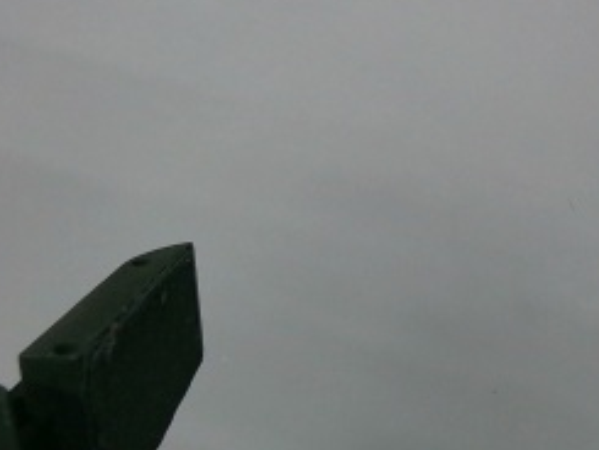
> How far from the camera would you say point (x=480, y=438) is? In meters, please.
0.148 meters
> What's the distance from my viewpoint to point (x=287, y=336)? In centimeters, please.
17.0 centimeters
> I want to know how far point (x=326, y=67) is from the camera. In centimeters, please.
25.8 centimeters
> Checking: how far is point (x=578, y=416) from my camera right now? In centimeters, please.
15.2 centimeters
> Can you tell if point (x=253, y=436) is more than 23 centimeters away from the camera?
nope
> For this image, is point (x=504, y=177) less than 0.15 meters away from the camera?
nope
